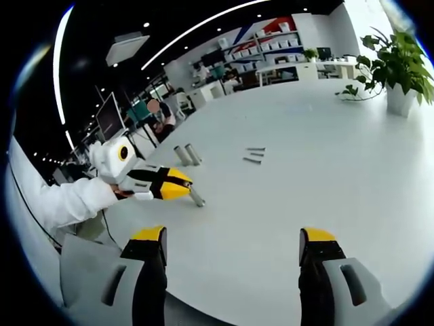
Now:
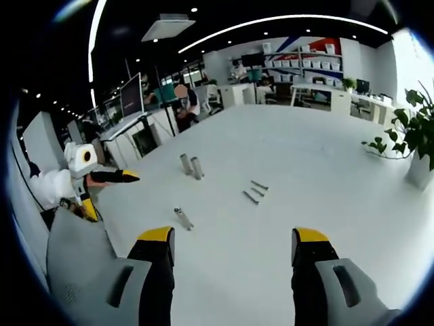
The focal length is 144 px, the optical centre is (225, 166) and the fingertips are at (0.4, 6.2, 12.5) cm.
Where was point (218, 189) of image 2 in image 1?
[219, 164]
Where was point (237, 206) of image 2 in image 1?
[242, 170]
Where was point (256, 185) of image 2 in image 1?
[252, 149]
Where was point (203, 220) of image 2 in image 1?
[214, 192]
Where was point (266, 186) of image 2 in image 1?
[263, 147]
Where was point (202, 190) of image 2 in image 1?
[204, 170]
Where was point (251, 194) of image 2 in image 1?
[251, 158]
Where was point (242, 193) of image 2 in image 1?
[243, 159]
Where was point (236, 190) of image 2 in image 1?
[236, 159]
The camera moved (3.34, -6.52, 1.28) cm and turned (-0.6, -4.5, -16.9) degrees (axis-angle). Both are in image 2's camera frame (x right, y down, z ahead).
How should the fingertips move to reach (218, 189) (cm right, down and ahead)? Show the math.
Match in image 1: (219, 164)
Lens distortion: small
With the camera's turn undone = (219, 164) rotated by (0.6, 4.5, 16.9) degrees = (231, 163)
Disparity in y = 163 - 189 = -26 px
Pixels from centre = 163 - 166 = -3 px
Depth = (focal length × move down - pixels from centre × move ahead) / disparity = (144 × (-6.52) - (-3) × 1.28) / (-26) = (-938.88 - (-3.84)) / (-26) = -935.04 / (-26) = 36.0 cm
Right of the camera = (x - centre x) × depth / focal length = (218 - 225) × 36.0 / 144 = -1.8 cm
Down from the camera = (y - centre y) × depth / focal length = (189 - 166) × 36.0 / 144 = 5.8 cm
Offset = (right, down, depth) - fingertips = (-1.8, 5.8, 36.0) - (0.4, 6.2, 12.5) = (-2.2, -0.4, 23.5) cm
Between the fingers? no
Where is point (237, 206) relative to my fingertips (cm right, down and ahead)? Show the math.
Match in image 1: (242, 170)
Lens distortion: small
With the camera's turn undone = (242, 170) rotated by (0.6, 4.5, 16.9) degrees = (252, 175)
Disparity in y = 175 - 206 = -31 px
Pixels from centre = 175 - 166 = 9 px
Depth = (focal length × move down - pixels from centre × move ahead) / disparity = (144 × (-6.52) - 9 × 1.28) / (-31) = (-938.88 - 11.52) / (-31) = -950.4 / (-31) = 30.7 cm
Right of the camera = (x - centre x) × depth / focal length = (237 - 225) × 30.7 / 144 = 2.6 cm
Down from the camera = (y - centre y) × depth / focal length = (206 - 166) × 30.7 / 144 = 8.5 cm
Offset = (right, down, depth) - fingertips = (2.6, 8.5, 30.7) - (0.4, 6.2, 12.5) = (2.2, 2.3, 18.2) cm
Between the fingers? no
